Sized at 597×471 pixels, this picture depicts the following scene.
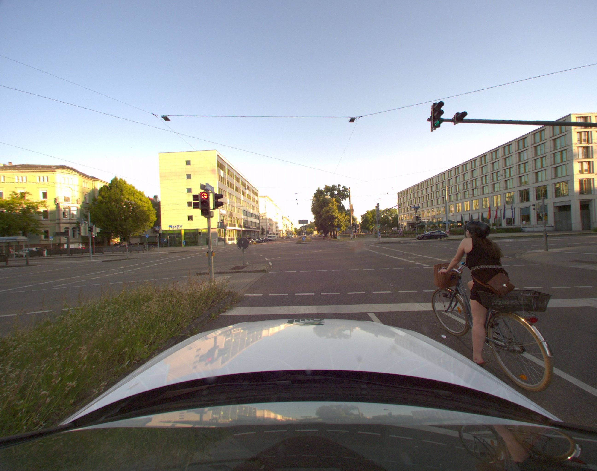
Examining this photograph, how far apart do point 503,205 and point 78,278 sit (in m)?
81.6

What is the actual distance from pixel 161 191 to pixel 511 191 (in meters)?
87.6

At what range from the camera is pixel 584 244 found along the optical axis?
17.0 m

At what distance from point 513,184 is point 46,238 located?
111071 mm

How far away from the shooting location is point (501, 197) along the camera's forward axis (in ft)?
199

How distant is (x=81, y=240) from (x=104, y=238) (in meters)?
5.16

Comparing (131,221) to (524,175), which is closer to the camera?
(131,221)

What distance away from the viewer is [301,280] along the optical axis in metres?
7.92

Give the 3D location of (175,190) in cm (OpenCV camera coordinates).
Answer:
(-3046, -1026, 5360)

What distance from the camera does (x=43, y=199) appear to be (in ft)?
148

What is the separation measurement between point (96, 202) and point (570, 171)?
310 ft

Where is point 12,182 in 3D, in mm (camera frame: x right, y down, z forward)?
(-55299, -9798, 42598)

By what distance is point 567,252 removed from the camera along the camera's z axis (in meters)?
12.9

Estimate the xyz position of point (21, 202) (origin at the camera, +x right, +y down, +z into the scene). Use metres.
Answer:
(-49.17, -5.39, 39.11)

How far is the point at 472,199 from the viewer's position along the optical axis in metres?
70.4

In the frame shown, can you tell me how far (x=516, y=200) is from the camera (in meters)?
56.0

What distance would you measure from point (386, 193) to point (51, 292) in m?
24.1

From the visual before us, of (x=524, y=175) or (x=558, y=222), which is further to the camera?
(x=524, y=175)

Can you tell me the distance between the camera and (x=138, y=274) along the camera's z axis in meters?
11.8

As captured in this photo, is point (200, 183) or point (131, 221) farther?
point (131, 221)

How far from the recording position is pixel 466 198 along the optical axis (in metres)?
73.2

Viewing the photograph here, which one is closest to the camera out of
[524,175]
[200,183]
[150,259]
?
[200,183]

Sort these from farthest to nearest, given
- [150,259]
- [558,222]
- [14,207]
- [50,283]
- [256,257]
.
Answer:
[558,222] > [14,207] > [150,259] > [256,257] > [50,283]
